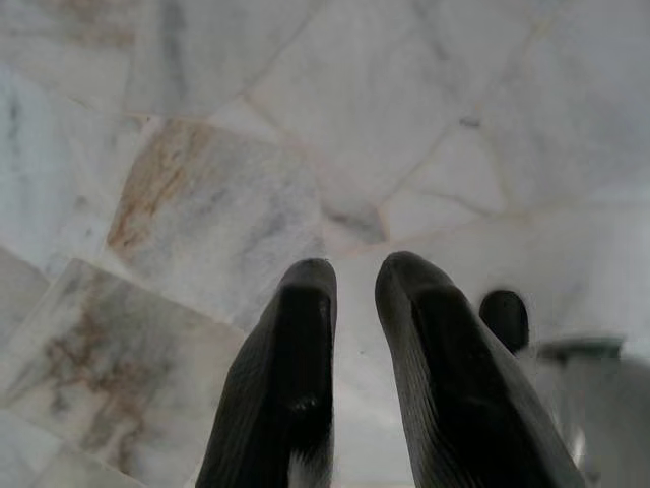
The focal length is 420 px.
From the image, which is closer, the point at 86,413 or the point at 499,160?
the point at 499,160

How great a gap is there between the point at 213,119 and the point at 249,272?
0.298m

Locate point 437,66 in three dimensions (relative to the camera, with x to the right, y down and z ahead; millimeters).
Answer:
(190, -301, 703)

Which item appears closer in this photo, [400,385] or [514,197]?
[400,385]

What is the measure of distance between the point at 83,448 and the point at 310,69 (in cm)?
84.1

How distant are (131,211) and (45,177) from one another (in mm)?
224

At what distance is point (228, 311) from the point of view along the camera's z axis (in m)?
0.742

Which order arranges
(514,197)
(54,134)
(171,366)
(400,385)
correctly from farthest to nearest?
(54,134), (171,366), (514,197), (400,385)

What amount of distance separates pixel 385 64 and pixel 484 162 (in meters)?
0.243

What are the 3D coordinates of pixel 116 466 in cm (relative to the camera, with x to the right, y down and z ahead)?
(-40.0, 42.6, 77.8)

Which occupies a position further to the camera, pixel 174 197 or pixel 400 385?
pixel 174 197

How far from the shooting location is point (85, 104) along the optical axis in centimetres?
84.7

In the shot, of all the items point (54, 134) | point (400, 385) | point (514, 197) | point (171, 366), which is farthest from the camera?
point (54, 134)

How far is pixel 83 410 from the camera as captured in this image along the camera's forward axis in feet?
2.620

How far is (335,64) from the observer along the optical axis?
736mm

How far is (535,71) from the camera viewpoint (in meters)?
0.676

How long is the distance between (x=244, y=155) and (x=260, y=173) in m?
0.048

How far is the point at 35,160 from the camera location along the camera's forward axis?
2.814 ft

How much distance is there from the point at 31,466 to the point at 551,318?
3.311 ft

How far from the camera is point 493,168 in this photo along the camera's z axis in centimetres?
67.3

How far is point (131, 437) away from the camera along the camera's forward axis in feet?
2.537

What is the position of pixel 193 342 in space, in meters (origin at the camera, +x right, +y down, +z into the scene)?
(-0.244, 0.183, 0.753)

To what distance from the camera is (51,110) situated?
0.860 meters
